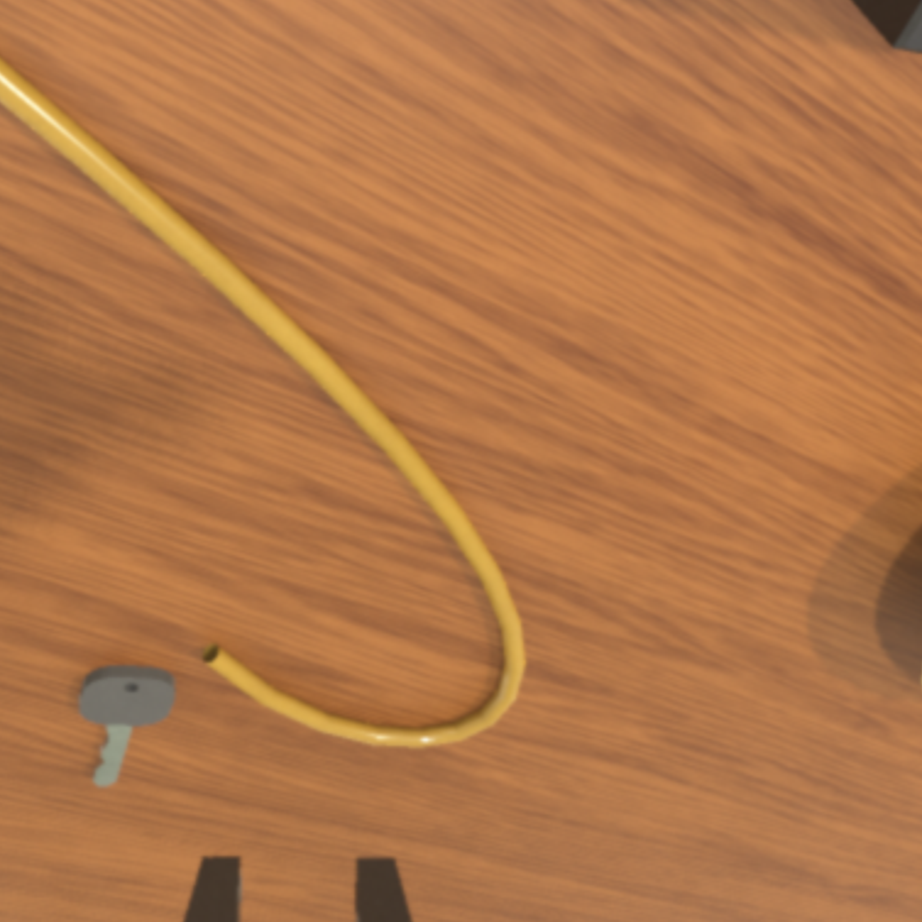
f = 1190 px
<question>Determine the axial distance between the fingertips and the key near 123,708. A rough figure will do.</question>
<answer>5 inches</answer>
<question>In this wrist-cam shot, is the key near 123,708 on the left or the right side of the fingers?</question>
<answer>left</answer>
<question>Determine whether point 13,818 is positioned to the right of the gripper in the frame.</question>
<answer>no</answer>
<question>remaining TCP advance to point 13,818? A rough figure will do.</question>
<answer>6 inches</answer>
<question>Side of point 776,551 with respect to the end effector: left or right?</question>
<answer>right</answer>
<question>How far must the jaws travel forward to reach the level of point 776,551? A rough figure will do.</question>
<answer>5 inches</answer>
